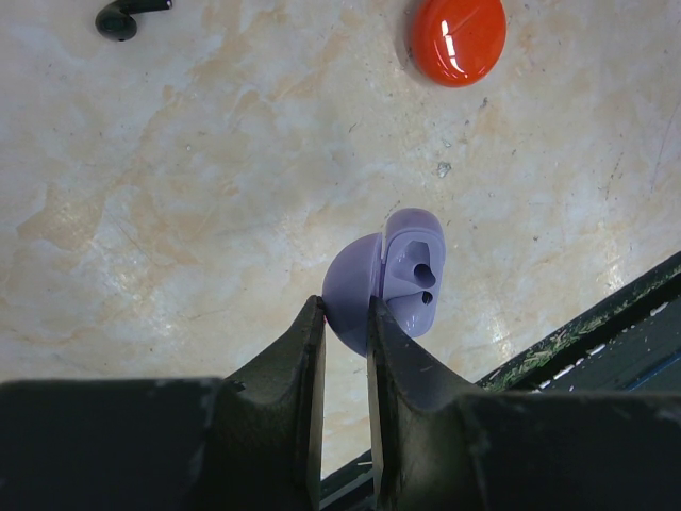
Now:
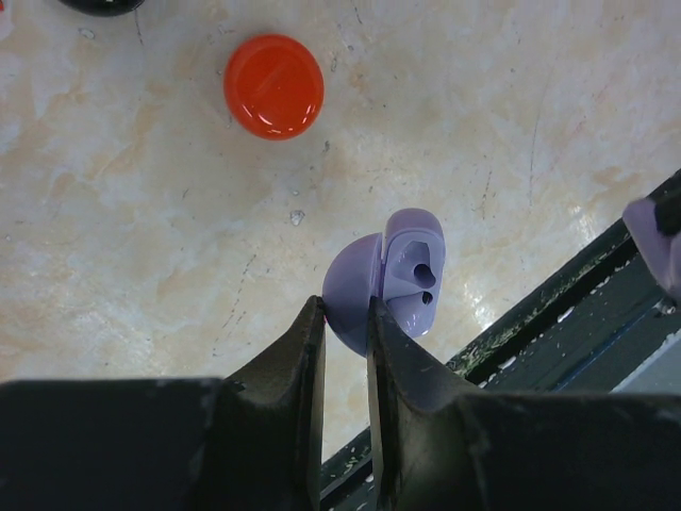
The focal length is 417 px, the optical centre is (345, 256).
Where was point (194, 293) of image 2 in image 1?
[337, 230]
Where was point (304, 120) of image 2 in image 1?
[480, 71]
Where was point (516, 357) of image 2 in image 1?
[605, 344]
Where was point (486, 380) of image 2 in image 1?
[573, 364]
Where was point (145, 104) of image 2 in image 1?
[335, 33]
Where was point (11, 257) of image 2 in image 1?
[186, 167]
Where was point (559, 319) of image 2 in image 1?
[652, 313]
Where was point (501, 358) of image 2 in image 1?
[590, 344]
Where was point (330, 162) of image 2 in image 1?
[484, 119]
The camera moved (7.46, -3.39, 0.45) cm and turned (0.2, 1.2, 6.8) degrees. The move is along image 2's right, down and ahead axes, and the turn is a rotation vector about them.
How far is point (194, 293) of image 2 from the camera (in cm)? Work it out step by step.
In image 1: (337, 230)
Lens distortion: small
With the camera's turn undone = (337, 230) rotated by (-0.2, -1.2, -6.8) degrees = (325, 233)
Disparity in x = 325 − 194 = 131 px
Pixels from centre = 325 − 345 = -20 px
Depth = (focal length × move right − pixels from centre × move ahead) ÷ disparity = (417 × 7.46 − (-20) × 0.45) ÷ 131 = (3110.82 − (-9)) ÷ 131 = 3119.82 ÷ 131 = 23.8 cm
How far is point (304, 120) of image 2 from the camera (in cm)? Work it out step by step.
In image 1: (480, 71)
Lens distortion: small
With the camera's turn undone = (480, 71) rotated by (-0.2, -1.2, -6.8) degrees = (448, 60)
Disparity in x = 448 − 304 = 144 px
Pixels from centre = 448 − 345 = 103 px
Depth = (focal length × move right − pixels from centre × move ahead) ÷ disparity = (417 × 7.46 − 103 × 0.45) ÷ 144 = (3110.82 − 46.35) ÷ 144 = 3064.47 ÷ 144 = 21.3 cm
